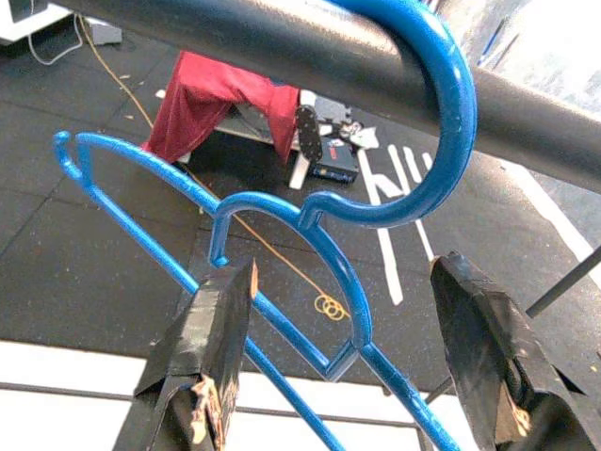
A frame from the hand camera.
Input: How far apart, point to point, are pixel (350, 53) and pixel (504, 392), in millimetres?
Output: 71
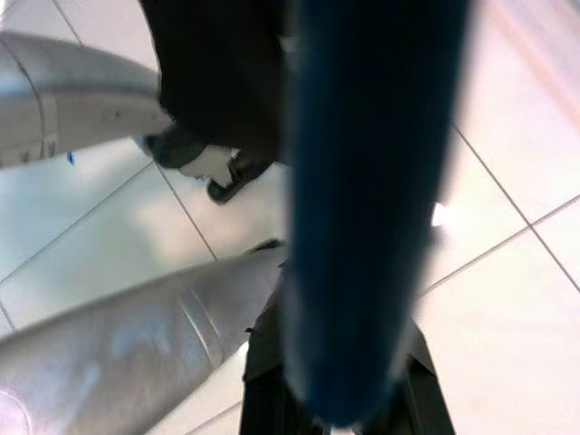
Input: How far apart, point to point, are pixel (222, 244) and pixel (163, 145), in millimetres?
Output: 383
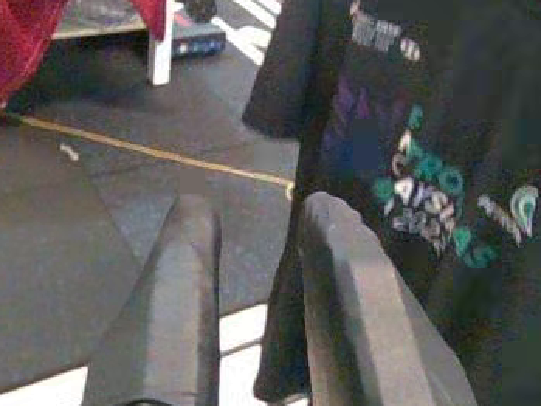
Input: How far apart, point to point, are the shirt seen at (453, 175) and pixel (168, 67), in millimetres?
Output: 1264
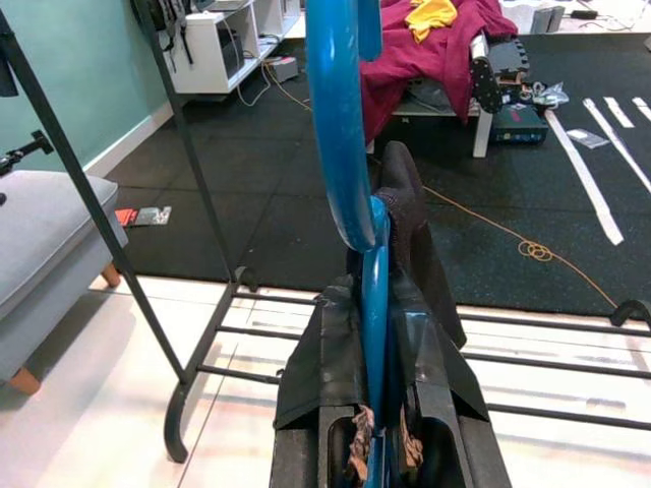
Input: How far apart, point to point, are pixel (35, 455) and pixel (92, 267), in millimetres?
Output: 414
